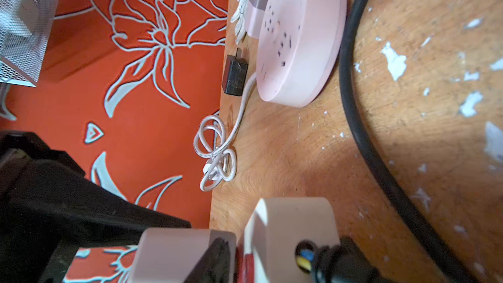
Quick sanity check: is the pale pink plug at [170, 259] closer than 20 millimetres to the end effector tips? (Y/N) N
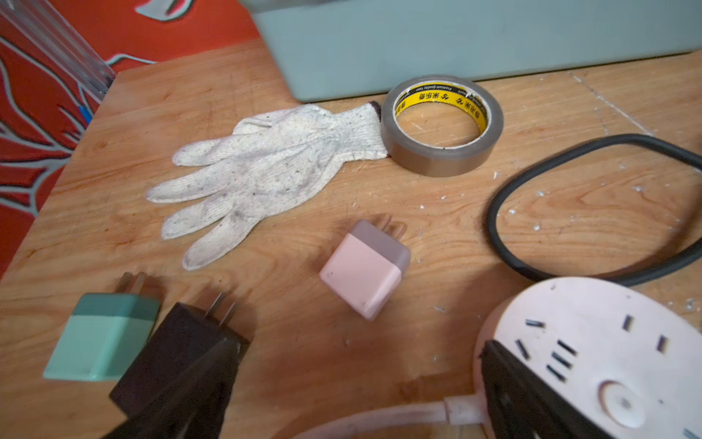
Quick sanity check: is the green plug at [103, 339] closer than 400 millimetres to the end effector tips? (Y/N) Y
